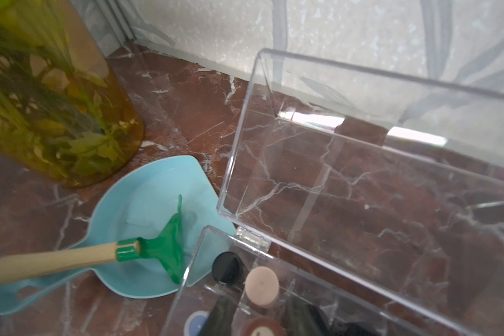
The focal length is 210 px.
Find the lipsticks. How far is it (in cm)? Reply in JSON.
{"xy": [262, 287], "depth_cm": 11.3}
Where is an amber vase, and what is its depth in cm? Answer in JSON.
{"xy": [47, 95], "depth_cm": 21.4}
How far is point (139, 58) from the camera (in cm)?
41.3
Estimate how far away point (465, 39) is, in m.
0.209
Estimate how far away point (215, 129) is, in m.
0.302
